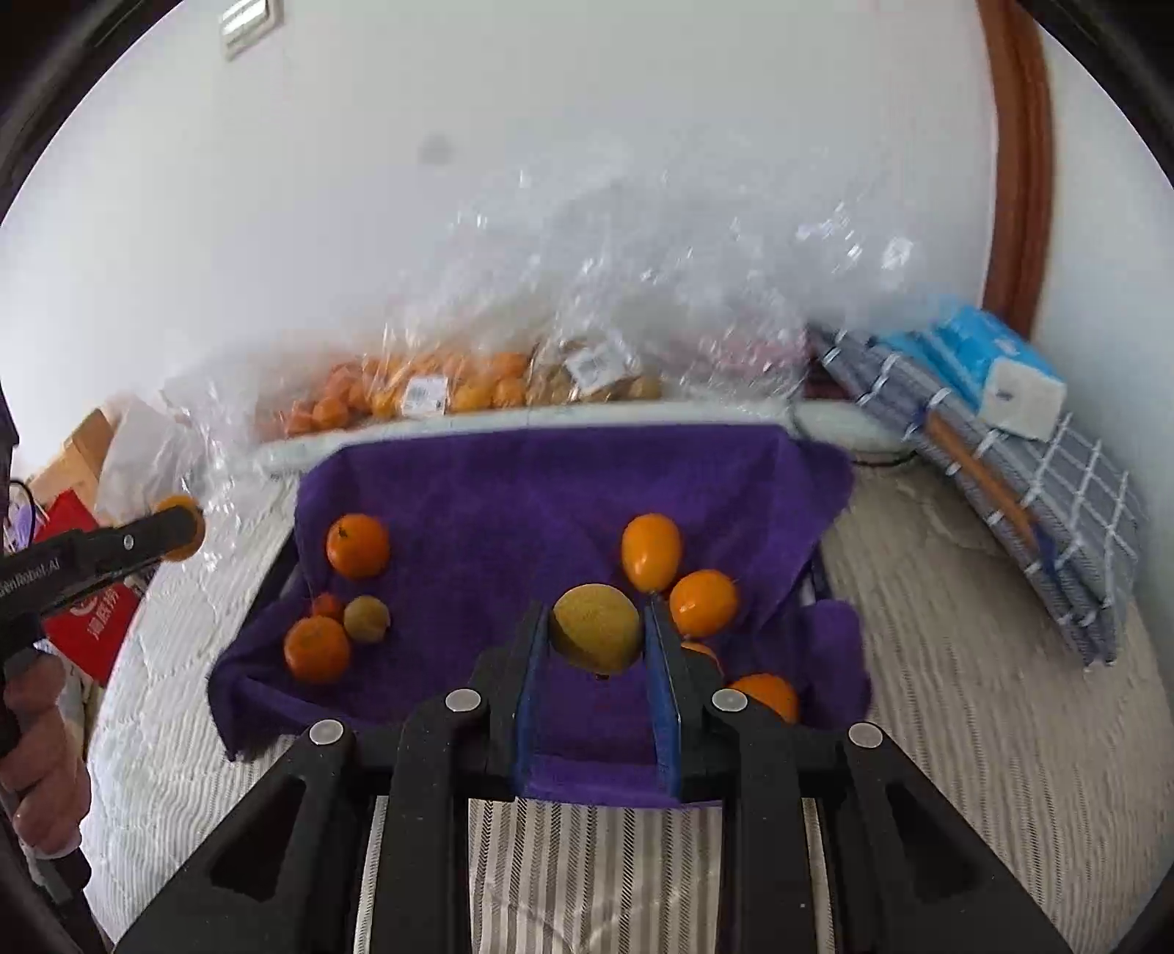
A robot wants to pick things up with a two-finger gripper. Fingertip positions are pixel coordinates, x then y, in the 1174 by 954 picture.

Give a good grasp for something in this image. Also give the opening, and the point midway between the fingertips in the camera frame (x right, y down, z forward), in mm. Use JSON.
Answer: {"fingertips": [[325, 573], [409, 543]], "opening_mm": 66, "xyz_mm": [-148, 39, 263]}

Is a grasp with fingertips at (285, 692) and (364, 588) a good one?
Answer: No

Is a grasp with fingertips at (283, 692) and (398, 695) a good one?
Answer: No

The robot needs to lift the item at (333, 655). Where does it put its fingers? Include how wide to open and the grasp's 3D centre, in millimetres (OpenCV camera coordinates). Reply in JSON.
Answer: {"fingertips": [[313, 593], [373, 678]], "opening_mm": 87, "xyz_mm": [-151, 78, 227]}

